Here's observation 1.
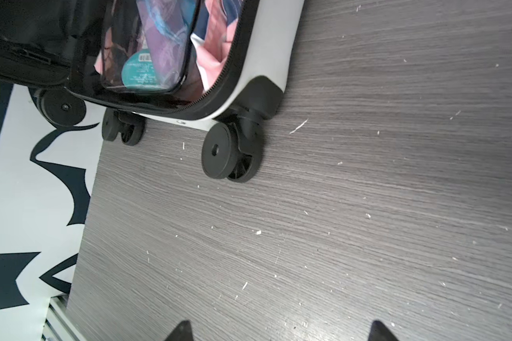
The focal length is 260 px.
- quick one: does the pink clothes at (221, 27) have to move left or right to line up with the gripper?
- Right
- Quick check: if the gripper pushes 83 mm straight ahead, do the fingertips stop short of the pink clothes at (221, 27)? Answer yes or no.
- Yes
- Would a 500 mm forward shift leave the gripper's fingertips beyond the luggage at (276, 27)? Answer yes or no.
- Yes
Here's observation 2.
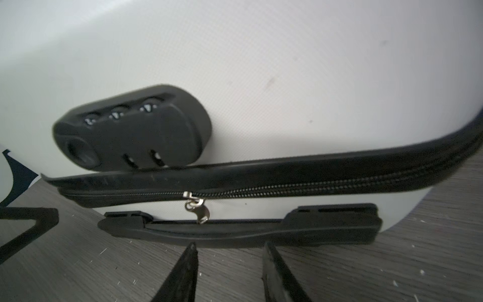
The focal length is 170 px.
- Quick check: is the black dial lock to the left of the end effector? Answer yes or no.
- Yes
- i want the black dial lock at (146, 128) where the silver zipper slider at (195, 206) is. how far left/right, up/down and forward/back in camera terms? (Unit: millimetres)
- 10 mm to the right, then 46 mm down, then 49 mm forward
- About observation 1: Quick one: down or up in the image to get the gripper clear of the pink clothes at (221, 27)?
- Down
